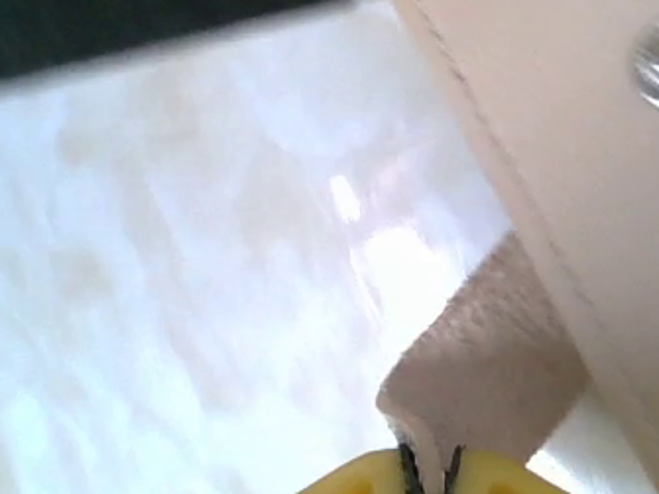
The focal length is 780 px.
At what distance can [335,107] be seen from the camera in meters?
0.119

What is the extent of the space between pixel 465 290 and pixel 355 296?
2.0cm

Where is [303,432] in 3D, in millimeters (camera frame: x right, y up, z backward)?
(-4, -31, -132)

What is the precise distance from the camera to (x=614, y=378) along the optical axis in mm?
99

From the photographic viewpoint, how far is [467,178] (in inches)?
4.29

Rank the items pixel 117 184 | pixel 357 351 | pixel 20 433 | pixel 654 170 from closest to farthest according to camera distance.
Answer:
pixel 654 170
pixel 357 351
pixel 117 184
pixel 20 433

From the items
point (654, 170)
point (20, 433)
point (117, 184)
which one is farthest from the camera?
point (20, 433)

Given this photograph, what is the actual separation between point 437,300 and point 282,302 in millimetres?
28

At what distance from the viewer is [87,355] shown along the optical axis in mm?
158

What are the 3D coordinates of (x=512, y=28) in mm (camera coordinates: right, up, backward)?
(24, 29, -100)

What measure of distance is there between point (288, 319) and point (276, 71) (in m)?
0.040

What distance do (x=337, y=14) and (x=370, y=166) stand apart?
23 mm

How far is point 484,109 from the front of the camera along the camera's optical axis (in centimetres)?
10.4

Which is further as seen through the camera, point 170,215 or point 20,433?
point 20,433

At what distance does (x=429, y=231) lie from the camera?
114 mm

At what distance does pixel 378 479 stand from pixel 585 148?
1.89 inches

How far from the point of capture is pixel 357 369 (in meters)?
0.124

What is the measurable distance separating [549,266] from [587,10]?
34 millimetres

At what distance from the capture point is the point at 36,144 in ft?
0.514

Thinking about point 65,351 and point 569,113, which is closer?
point 569,113

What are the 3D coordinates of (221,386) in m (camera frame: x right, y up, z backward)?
(-0.019, -0.024, -0.141)

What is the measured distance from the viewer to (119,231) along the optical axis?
14.8 centimetres

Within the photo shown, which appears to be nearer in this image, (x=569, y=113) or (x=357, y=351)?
(x=569, y=113)
